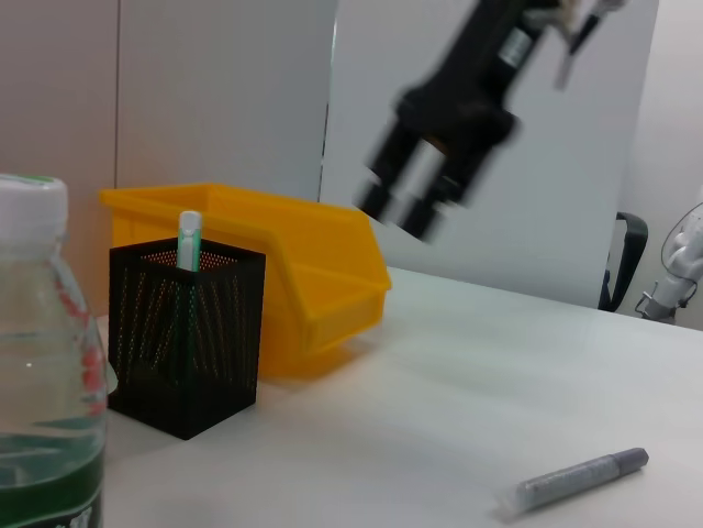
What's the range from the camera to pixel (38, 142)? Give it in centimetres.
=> about 52.6 centimetres
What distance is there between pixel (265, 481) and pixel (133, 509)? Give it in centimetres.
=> about 7.4 centimetres
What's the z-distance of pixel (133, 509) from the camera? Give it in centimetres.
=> about 34.8 centimetres
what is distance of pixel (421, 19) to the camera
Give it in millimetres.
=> about 876 millimetres
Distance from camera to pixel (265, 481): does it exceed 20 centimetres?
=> yes
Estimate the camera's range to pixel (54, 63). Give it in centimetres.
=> about 52.4 centimetres
